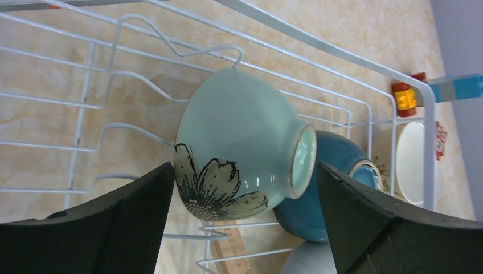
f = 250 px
By how much should the gripper move forward to bring its tips level with the beige bowl seen at (409, 131)?
Roughly 5.9 inches.

How far back from the lens is the wooden block?
Somewhere near 9.7 inches.

How far are the tips of the gripper jaws from the dish rack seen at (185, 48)?
My estimate: 6.1 inches.

How far to the side of the end effector does the wooden block lie?
0.7 inches left to line up with the wooden block.

how far left-right is the beige bowl seen at (409, 131) relative to the hand
Roughly 9.2 inches right.

